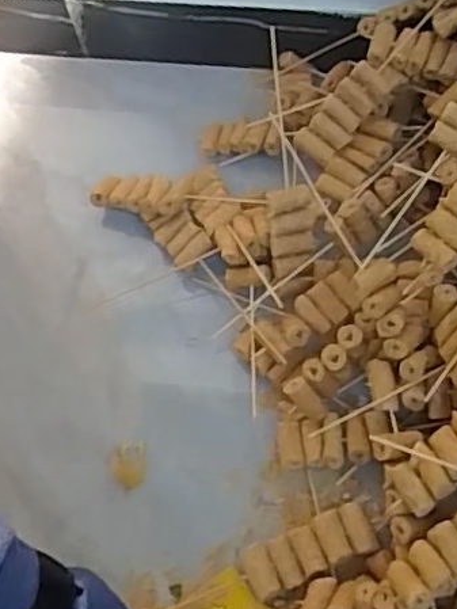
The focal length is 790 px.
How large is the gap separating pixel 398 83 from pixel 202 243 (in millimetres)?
230

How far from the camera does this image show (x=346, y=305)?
0.648 metres

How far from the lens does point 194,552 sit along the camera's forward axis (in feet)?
2.016

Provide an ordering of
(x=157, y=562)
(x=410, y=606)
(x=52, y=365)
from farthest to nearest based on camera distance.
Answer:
(x=52, y=365), (x=157, y=562), (x=410, y=606)

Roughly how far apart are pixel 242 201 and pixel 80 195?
0.582ft

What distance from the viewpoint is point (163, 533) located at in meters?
0.623

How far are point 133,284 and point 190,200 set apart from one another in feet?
0.306

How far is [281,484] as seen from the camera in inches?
24.74

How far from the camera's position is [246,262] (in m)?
0.696

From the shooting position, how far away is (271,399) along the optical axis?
65.7 centimetres

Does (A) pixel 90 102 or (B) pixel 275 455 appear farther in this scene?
(A) pixel 90 102

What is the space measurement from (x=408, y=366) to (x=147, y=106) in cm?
46.0

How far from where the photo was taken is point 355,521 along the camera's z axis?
58.8 centimetres

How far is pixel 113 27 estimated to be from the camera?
846 millimetres

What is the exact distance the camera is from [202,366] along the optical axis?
2.240 feet

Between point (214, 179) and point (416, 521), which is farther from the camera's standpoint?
point (214, 179)

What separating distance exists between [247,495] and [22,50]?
56.7cm

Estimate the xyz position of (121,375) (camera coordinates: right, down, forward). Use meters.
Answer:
(-0.090, 0.060, 0.690)

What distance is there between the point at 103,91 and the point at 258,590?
569mm

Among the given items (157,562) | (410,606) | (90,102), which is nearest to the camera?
(410,606)

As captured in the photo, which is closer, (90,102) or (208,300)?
(208,300)

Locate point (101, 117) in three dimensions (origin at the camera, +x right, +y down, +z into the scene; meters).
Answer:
(-0.142, -0.213, 0.903)

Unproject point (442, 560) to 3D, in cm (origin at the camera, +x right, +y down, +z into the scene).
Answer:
(14.1, 16.8, 51.2)
